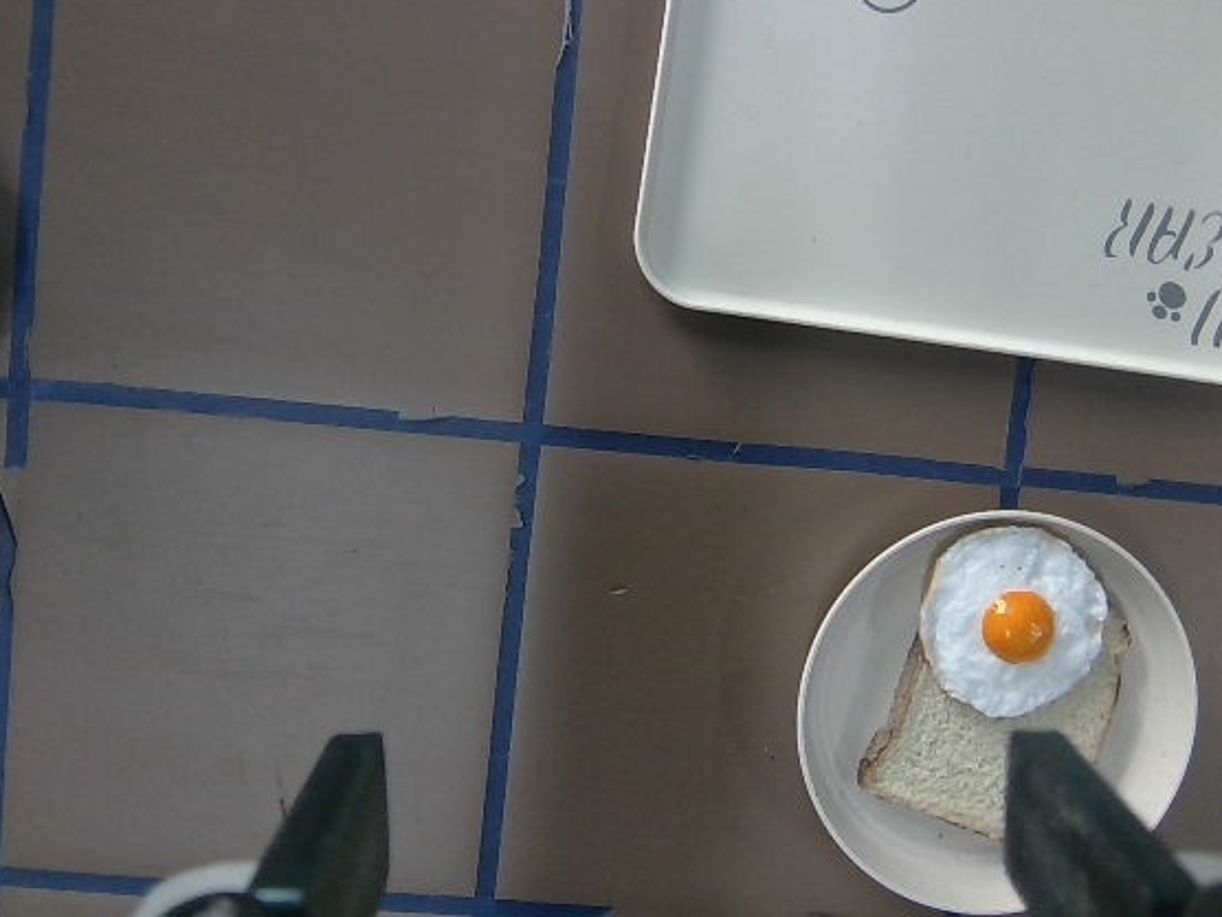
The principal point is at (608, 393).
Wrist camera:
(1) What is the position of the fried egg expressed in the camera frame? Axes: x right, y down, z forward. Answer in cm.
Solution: 19.1, 10.1, 47.9
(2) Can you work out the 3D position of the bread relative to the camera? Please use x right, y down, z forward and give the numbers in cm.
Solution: 16.1, 18.0, 49.7
